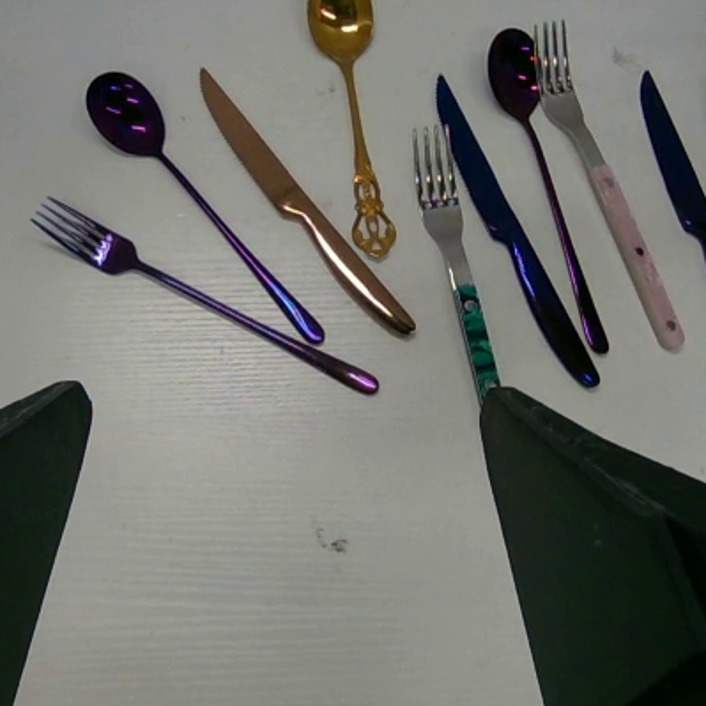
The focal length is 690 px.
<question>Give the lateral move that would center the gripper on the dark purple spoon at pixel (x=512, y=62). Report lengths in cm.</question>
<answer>12.8 right</answer>
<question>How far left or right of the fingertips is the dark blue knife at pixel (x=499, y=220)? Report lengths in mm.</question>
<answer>116 right</answer>
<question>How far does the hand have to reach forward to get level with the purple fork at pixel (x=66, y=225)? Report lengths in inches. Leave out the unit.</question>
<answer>8.4</answer>
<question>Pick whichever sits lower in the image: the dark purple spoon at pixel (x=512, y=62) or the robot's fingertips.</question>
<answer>the robot's fingertips</answer>
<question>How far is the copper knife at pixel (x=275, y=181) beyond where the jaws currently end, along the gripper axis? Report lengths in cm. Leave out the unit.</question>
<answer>24.4</answer>
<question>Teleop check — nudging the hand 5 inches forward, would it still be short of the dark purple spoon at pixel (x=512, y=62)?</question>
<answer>yes</answer>
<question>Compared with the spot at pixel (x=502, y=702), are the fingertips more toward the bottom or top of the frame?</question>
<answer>top</answer>
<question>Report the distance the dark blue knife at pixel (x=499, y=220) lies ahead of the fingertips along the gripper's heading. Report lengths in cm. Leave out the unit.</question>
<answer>22.1</answer>
